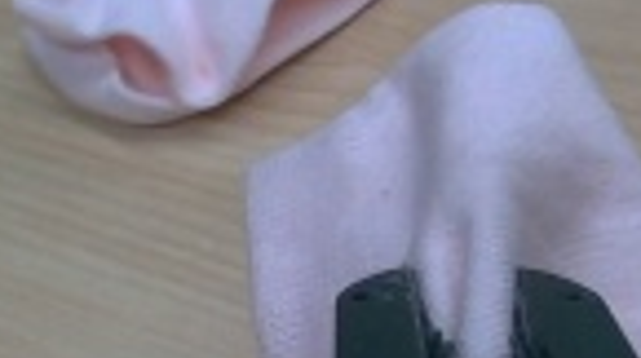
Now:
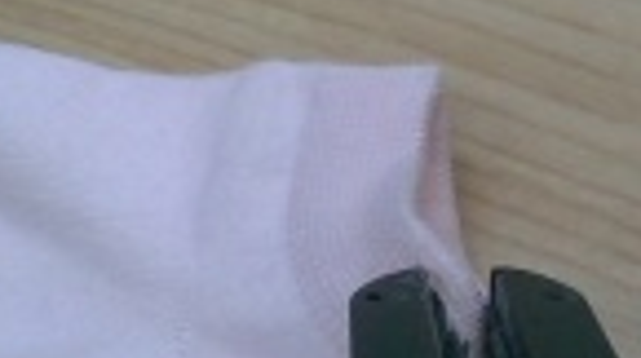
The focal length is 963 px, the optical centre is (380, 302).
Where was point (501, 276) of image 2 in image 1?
on the gripper
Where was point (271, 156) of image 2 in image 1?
out of view
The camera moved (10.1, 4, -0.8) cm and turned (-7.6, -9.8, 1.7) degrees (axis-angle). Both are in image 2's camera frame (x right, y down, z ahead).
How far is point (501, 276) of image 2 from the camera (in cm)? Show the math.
Match in image 1: it moves with the camera, so can't triangulate
Depth by eye ~ 10.0 cm
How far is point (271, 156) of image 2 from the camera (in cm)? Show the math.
Match in image 1: out of view, so can't triangulate
Depth by eye ~ 13.3 cm
